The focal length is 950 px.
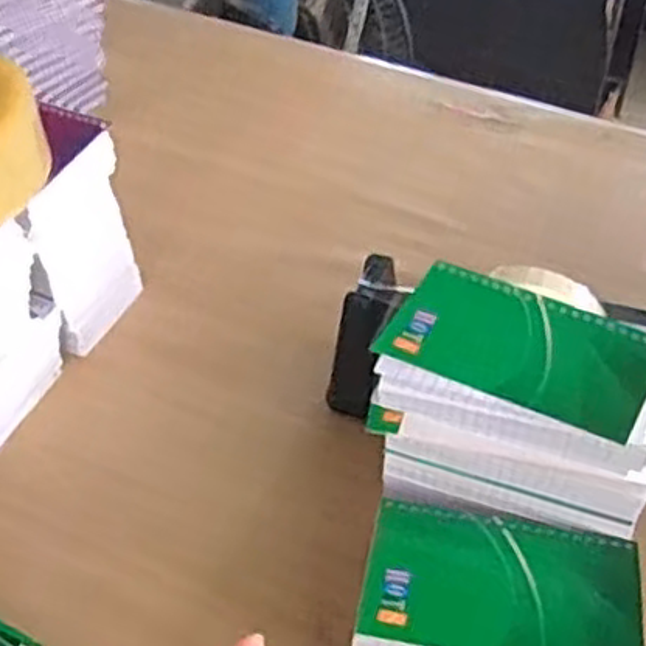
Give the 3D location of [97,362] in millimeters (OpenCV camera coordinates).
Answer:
(-161, 28, 677)

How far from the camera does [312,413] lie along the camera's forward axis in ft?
2.079

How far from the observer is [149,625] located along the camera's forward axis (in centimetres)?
53.7

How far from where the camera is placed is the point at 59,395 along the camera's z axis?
0.655 metres

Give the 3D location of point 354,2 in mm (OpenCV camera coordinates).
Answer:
(91, -913, 2745)

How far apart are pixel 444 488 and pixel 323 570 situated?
0.098 meters

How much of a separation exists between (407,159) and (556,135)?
0.143 meters

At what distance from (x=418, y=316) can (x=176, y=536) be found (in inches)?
8.33

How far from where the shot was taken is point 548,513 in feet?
1.576

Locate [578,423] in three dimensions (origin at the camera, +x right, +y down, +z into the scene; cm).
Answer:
(11.9, 4.7, 44.2)

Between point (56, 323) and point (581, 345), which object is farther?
point (56, 323)

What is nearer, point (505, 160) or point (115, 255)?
point (115, 255)

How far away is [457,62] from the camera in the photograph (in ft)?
8.512

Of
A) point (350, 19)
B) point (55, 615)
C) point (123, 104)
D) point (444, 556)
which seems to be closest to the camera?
point (444, 556)

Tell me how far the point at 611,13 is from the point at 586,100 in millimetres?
234

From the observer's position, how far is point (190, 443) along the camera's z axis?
0.623 meters

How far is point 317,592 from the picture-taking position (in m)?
0.538

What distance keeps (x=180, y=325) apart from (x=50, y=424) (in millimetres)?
123

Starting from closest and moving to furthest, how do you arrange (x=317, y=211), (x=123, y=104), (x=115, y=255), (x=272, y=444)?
1. (x=272, y=444)
2. (x=115, y=255)
3. (x=317, y=211)
4. (x=123, y=104)

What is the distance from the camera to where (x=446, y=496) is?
50.2 cm

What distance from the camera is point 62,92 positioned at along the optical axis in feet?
2.965

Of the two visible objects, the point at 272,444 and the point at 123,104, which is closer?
the point at 272,444

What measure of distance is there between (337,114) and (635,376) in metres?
0.549
